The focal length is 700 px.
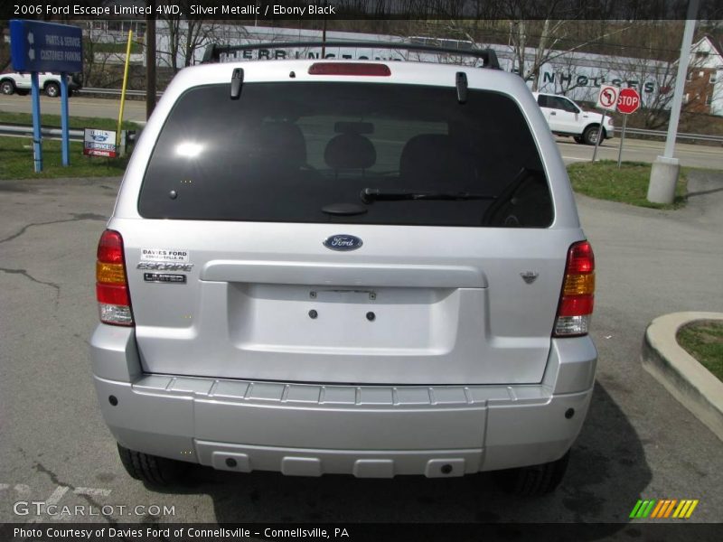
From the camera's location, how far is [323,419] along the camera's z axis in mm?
2666

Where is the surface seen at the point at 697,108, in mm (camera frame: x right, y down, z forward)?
(21549, -10412, 45188)

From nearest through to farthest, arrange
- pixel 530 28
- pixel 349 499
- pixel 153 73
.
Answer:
pixel 349 499 < pixel 153 73 < pixel 530 28

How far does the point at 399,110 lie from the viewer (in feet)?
9.84

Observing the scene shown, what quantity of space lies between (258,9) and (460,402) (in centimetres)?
4280

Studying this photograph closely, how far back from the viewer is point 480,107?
2977 mm

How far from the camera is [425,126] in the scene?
302cm

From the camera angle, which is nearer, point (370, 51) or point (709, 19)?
point (370, 51)

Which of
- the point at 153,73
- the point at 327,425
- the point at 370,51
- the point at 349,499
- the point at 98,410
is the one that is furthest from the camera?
the point at 370,51

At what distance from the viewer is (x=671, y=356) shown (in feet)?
16.5

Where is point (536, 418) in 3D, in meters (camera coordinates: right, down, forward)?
(0.69, 0.58, 2.78)

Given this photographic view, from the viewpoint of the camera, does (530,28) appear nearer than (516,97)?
No

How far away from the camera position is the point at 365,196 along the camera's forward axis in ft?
9.19

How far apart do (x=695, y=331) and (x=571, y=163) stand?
14.4 metres

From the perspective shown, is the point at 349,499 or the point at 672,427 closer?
the point at 349,499

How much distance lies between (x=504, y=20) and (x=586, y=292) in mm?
41070

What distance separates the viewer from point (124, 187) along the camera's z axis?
115 inches

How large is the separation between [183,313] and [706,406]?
3.33 m

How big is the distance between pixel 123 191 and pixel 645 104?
146 feet

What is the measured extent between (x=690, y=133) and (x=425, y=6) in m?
17.7

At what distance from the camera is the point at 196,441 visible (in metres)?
2.75

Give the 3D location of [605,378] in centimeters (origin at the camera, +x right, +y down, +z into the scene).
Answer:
(177, 78, 511)

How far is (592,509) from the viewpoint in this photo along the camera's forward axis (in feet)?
11.3
